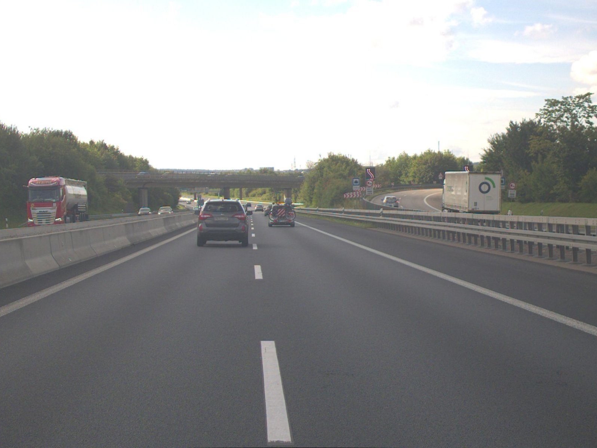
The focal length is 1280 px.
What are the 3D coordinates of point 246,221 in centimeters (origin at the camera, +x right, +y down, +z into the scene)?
(-181, -9, 4432)

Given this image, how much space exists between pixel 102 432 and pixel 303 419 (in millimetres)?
1441

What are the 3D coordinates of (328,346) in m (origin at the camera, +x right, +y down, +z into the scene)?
(0.32, 1.29, 13.56)

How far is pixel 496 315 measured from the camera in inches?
685

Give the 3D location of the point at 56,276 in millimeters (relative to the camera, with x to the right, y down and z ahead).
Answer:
(-4877, 1043, 25754)

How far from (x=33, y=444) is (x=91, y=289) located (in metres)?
14.4

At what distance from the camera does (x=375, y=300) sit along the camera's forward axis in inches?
788

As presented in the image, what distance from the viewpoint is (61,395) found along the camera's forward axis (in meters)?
10.0

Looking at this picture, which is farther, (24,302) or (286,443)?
(24,302)

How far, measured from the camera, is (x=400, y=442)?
8.19m

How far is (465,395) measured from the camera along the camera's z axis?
33.5 ft

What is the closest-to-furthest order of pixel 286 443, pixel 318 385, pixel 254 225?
pixel 286 443 → pixel 318 385 → pixel 254 225

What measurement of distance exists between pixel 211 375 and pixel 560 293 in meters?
11.6

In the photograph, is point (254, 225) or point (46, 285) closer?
point (46, 285)

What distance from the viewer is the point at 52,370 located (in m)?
11.5

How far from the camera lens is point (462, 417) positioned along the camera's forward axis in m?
9.18

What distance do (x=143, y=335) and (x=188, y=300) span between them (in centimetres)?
505

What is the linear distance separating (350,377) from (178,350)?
108 inches

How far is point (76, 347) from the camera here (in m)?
13.4

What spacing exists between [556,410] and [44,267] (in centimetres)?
1808

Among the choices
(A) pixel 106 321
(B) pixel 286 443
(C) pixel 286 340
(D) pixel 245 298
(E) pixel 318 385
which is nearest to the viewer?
(B) pixel 286 443

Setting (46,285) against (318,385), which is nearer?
(318,385)

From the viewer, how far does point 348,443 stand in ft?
26.8
